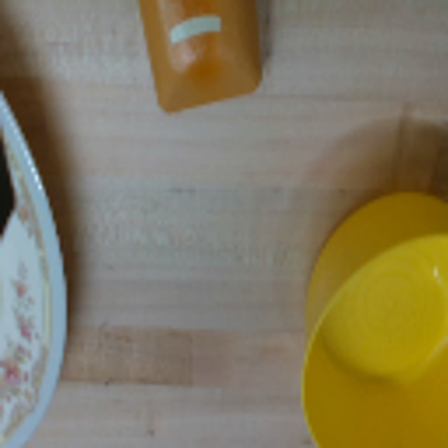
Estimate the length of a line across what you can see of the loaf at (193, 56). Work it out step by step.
True span: about 4.5 cm
Edge pixels: (152, 56), (260, 56)
Span in the image = 260 - 152 = 108 px
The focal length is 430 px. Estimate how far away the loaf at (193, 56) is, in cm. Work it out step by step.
Distance = focal length * true span / span in the image = 430 * 4.5 / 108 = 17.9 cm
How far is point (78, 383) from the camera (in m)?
0.274
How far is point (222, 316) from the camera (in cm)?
25.4
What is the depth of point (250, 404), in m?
0.279
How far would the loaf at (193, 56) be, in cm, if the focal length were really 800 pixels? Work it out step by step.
Distance = focal length * true span / span in the image = 800 * 4.5 / 108 = 33.3 cm
